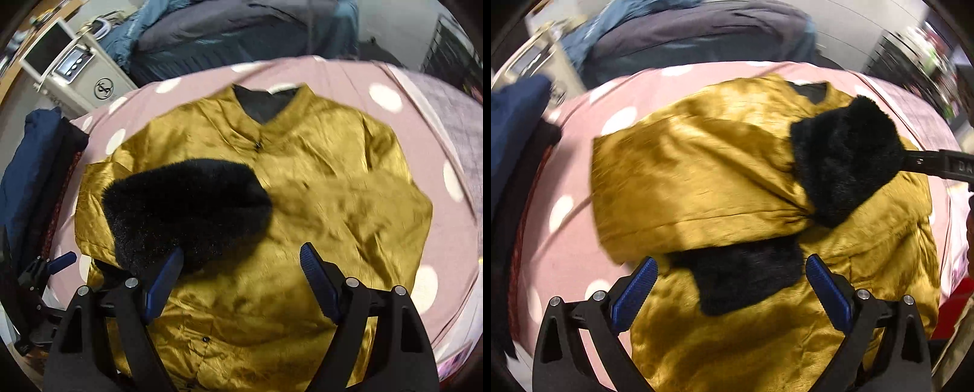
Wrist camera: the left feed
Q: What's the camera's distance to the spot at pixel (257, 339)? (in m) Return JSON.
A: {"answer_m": 0.185}
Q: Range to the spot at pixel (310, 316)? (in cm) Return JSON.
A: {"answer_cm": 17.6}
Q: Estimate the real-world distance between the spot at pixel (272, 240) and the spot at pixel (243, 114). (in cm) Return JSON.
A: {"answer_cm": 19.8}
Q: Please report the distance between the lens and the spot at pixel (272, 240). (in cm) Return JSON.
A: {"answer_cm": 21.5}
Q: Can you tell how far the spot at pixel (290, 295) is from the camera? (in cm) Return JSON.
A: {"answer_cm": 19.2}
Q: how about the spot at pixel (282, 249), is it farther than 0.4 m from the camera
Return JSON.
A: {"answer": false}
